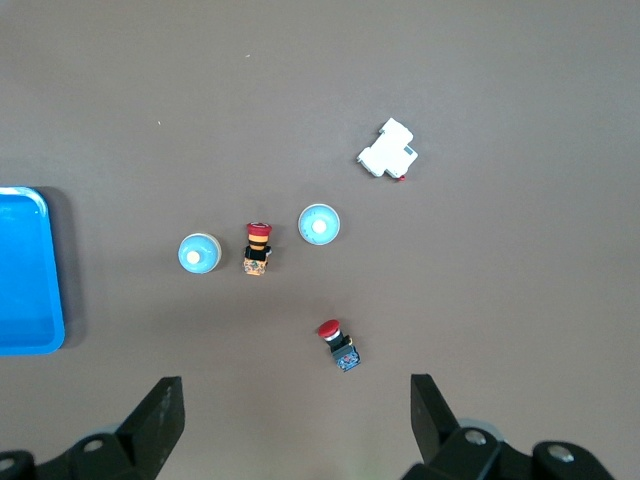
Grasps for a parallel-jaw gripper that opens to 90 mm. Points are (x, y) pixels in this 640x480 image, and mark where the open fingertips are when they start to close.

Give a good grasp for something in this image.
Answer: [[325, 351], [356, 333]]

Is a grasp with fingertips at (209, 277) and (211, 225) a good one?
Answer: Yes

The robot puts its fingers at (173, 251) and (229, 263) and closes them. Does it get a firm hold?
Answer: Yes

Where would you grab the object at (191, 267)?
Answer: [[188, 229], [216, 273]]

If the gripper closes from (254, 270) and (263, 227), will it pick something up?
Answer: No

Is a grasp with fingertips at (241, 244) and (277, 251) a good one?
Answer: Yes

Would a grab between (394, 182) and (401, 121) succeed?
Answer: Yes

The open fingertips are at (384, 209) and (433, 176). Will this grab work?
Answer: No

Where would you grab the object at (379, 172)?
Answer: [[362, 171], [414, 140]]

